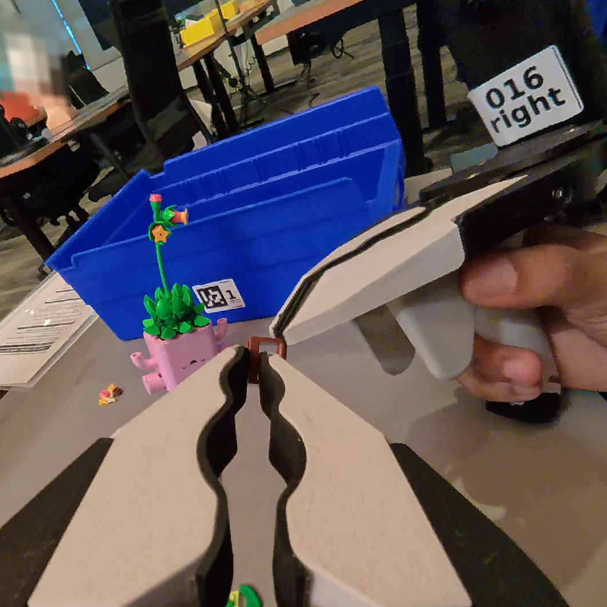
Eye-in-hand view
What is the direct line distance between the blue bin located at column 247, row 231 and the pink lego pot located at column 172, row 355? In mm, please. Answer in a sentence.
A string stretched from the blue bin located at column 247, row 231 to the pink lego pot located at column 172, row 355 would measure 107 millimeters.
At what distance from the camera does the blue bin located at column 247, row 231 appear? In mm, please. Answer in a sentence.
The blue bin located at column 247, row 231 has a depth from the camera of 356 millimeters.
Which sits further from the lens, the paper sheet located at column 28, row 332 or the surface at column 6, row 186? Answer in a sentence.
Of the surface at column 6, row 186 and the paper sheet located at column 28, row 332, the one sitting further away is the surface at column 6, row 186.
From where the camera stands, is the pink lego pot located at column 172, row 355 or the grey table located at column 602, row 533 closer? Answer in a sentence.
Looking at the pink lego pot located at column 172, row 355 and the grey table located at column 602, row 533, what sits nearer the lens is the grey table.
How far from the camera would you say the surface at column 314, row 70 is? In mm, please. Answer in a sentence.
From where the picture was taken, the surface at column 314, row 70 is about 5102 millimeters away.
How far off is the surface at column 153, row 424 from whoever took this picture? In mm, please. Answer in a sentence.
The estimated depth of the surface at column 153, row 424 from the camera is 94 millimeters.
